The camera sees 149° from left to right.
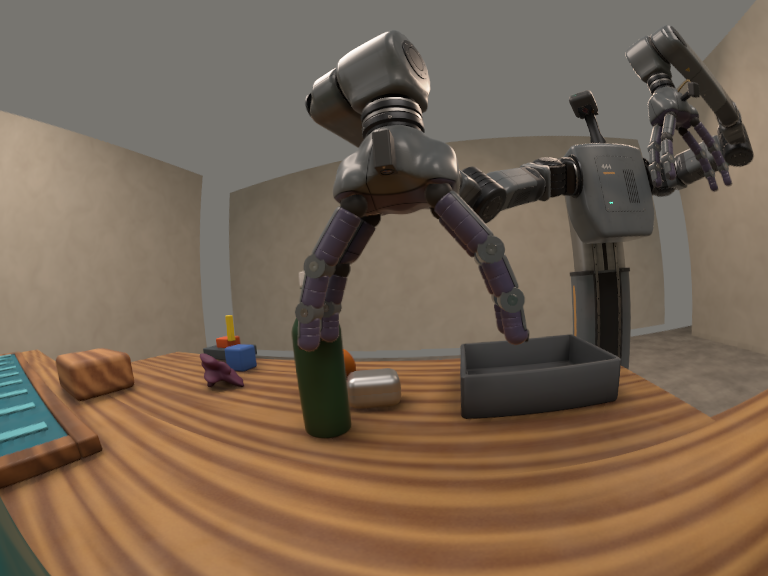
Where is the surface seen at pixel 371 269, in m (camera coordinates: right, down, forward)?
(-0.206, -0.305, 4.852)

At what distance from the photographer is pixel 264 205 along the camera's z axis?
17.709 ft

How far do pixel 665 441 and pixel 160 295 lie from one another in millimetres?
5081

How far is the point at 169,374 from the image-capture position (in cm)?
58.5

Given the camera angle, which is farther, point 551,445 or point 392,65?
point 551,445

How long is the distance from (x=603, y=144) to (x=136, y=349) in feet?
16.50

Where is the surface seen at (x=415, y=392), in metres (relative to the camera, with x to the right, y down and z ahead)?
(0.051, 0.170, 0.459)

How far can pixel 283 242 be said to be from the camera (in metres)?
5.28

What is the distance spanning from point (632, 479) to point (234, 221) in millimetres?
6617

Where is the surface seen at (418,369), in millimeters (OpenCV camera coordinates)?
(72, 169, 594)

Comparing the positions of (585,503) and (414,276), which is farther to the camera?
(414,276)

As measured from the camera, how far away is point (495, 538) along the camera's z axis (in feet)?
0.45

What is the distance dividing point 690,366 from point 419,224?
4243 millimetres

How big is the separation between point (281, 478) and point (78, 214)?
4431mm

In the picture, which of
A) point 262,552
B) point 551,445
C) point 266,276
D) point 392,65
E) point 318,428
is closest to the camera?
point 262,552

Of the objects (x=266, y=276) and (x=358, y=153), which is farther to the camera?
(x=266, y=276)

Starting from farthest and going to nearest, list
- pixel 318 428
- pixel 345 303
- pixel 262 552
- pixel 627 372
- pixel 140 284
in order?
pixel 345 303 > pixel 140 284 > pixel 627 372 > pixel 318 428 > pixel 262 552

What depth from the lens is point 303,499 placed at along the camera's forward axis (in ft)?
0.65

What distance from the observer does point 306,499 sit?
199 mm

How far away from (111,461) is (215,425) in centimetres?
16.4

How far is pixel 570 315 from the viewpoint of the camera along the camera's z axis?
4035 mm

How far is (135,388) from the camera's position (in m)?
0.45

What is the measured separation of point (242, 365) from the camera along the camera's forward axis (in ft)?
2.06
